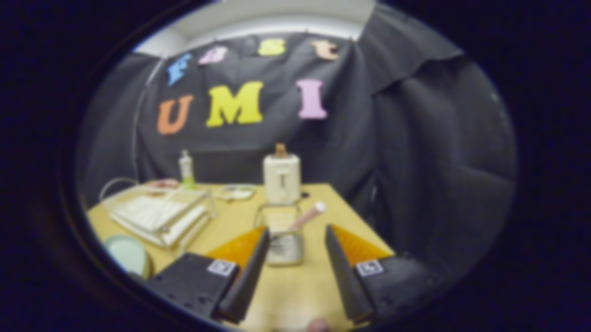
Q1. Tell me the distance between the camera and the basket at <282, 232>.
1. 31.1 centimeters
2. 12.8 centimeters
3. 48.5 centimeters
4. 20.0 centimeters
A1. 4.

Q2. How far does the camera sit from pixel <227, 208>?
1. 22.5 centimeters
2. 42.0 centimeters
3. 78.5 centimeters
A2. 2.

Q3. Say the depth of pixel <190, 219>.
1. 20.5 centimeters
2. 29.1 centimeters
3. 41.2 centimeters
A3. 2.

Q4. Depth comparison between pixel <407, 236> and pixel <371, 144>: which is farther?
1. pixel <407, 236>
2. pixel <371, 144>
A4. 2.

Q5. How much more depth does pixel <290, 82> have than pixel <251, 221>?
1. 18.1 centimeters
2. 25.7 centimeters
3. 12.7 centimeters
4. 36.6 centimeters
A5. 4.

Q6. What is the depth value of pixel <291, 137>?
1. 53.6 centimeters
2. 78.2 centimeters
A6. 2.

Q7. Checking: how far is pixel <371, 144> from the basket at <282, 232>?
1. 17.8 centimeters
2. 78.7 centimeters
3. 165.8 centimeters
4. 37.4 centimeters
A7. 2.

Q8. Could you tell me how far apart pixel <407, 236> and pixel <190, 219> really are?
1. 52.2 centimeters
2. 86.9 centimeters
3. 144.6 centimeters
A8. 2.

